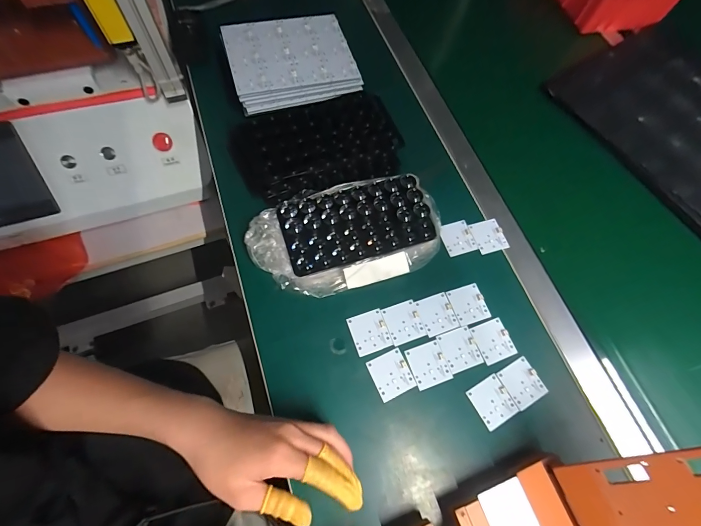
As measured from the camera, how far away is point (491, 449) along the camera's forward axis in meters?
0.373

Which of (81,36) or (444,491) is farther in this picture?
(81,36)

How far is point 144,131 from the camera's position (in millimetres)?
558

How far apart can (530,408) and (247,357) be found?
1.313 ft

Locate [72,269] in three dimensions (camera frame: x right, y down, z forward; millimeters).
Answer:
(-493, 11, 604)

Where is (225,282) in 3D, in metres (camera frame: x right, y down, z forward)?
(-0.373, 0.057, 1.018)

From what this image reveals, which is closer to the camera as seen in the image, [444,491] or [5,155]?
[444,491]

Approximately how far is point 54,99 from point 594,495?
0.837 m

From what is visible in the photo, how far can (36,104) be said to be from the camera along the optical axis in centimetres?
51.5

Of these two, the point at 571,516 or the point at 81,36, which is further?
the point at 81,36

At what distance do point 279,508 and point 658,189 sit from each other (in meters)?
0.669

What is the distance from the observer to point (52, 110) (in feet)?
1.705

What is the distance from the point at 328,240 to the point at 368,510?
29.7 cm

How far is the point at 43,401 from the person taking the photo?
301mm

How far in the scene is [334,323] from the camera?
412 mm

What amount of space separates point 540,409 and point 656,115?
1.762ft

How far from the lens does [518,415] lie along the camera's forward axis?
0.387m

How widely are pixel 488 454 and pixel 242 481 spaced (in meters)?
0.261

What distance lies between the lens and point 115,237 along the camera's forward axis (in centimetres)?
69.8

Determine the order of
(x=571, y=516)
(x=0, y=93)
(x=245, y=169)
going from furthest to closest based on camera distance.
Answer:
(x=0, y=93)
(x=245, y=169)
(x=571, y=516)

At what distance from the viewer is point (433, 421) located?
382 mm

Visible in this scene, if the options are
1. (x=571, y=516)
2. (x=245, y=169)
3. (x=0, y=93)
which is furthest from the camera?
(x=0, y=93)

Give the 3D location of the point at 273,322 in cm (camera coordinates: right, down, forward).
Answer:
(-9.4, 7.3, 41.5)
